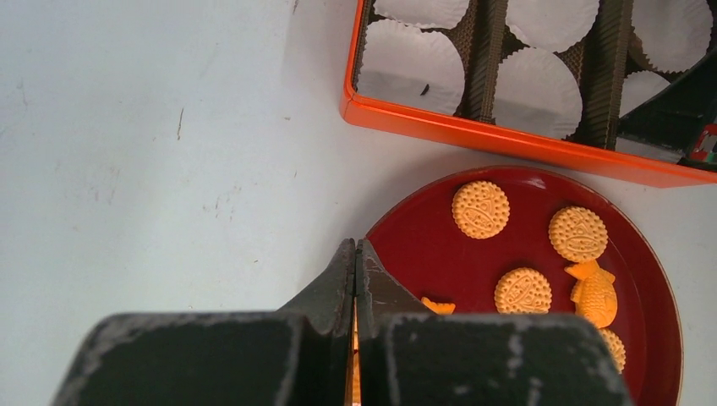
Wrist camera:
Suppose a fan blew on the round cookie near (481, 209) from the side that faces the centre of the picture. Which way would it get pushed, left or right?
right
Which way, left or right in the camera view, would the bright orange fish-shaped cookie near (593, 295) need to slide to close the horizontal gap with the round cookie near (481, 209)?
left
Cropping in from just one edge, from which edge, bottom or top, would the round cookie near (481, 209) survive longer than the bright orange fish-shaped cookie near (593, 295)?
bottom
